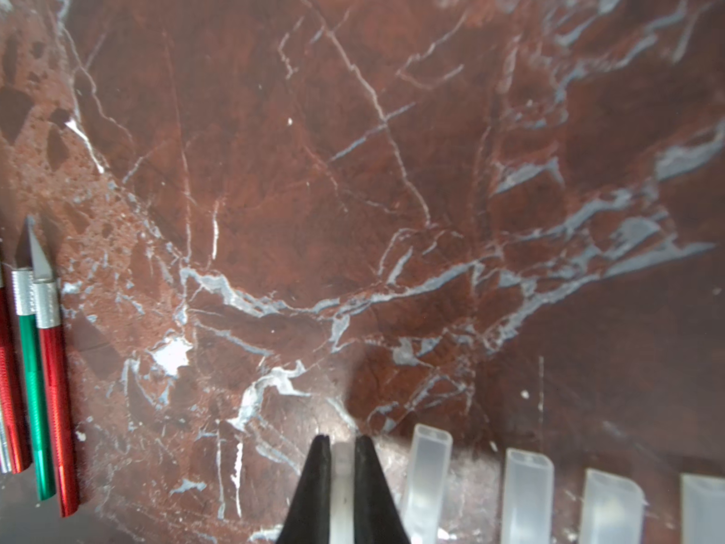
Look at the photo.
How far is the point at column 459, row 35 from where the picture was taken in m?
0.087

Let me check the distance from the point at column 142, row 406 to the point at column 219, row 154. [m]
0.110

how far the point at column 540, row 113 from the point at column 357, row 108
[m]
0.051

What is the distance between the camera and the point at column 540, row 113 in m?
0.086

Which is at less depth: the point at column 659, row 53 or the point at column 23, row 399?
point at column 659, row 53

